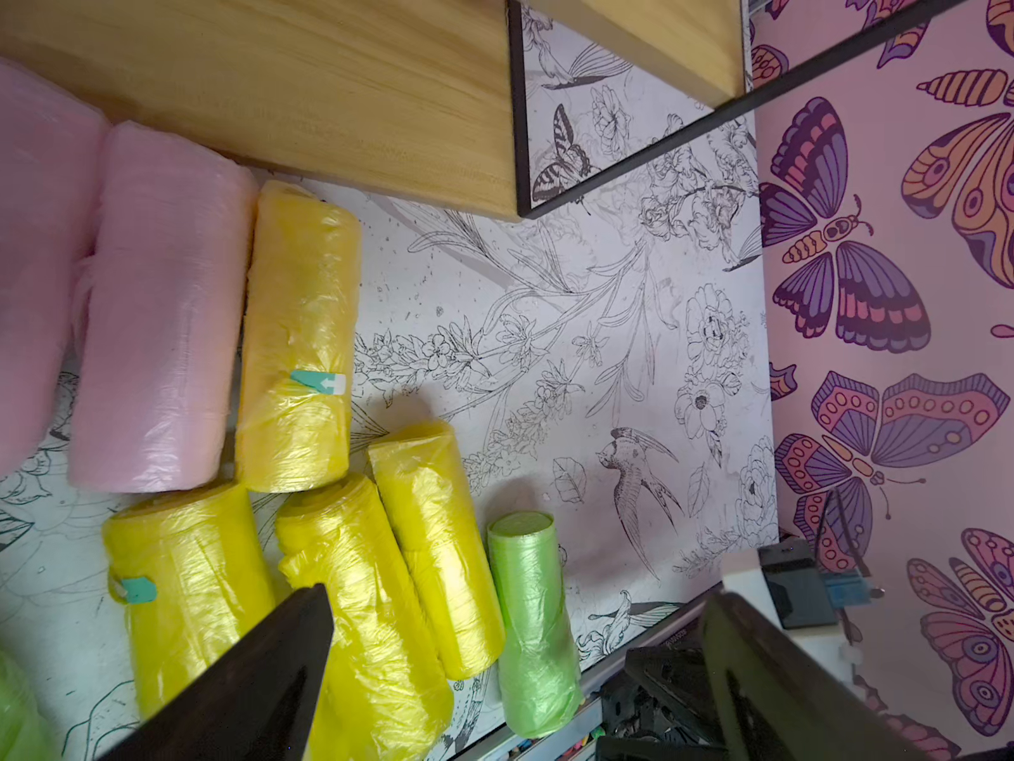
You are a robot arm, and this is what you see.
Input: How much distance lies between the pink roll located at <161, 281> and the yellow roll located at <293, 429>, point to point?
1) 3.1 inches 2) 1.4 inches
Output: 1) 3.1 inches
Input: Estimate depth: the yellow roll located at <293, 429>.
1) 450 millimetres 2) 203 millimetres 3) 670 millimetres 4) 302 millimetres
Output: 2) 203 millimetres
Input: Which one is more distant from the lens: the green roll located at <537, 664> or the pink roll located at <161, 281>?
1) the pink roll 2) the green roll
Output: 2) the green roll
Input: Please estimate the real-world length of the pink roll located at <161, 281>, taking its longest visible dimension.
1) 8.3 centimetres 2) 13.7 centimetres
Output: 2) 13.7 centimetres
